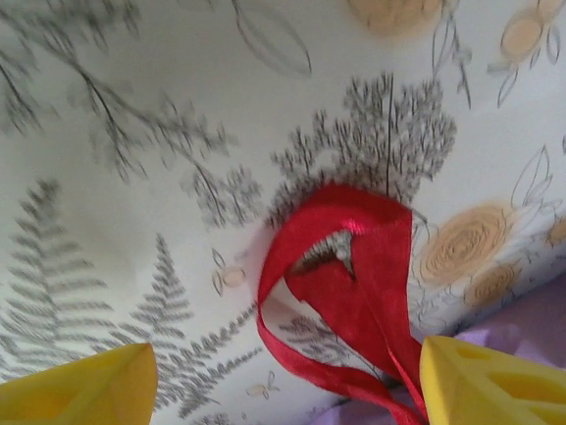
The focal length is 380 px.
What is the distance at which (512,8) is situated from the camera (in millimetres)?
93

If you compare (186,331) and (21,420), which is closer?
(21,420)

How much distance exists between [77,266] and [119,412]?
39 mm

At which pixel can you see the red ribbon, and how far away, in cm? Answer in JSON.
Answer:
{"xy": [358, 278], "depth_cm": 13.1}

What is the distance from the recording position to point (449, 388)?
78 millimetres

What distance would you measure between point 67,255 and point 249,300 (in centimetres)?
5.7

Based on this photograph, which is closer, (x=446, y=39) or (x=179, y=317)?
(x=446, y=39)

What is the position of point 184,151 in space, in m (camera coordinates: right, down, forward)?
(-0.023, -0.014, 0.088)

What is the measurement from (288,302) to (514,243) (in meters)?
0.100

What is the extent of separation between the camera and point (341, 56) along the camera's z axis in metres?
0.087

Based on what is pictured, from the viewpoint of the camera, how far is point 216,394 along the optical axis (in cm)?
15.5

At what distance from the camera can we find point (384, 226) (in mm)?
114

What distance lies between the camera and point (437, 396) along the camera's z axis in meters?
0.085

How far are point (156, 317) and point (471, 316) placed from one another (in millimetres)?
152

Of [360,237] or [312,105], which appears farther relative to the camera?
[360,237]

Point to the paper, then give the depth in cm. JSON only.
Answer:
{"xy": [540, 321], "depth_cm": 16.6}

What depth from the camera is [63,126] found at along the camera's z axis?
0.249 feet

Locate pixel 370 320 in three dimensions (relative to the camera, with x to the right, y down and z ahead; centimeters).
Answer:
(3.2, 4.0, 14.0)

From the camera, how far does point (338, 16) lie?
0.081 m
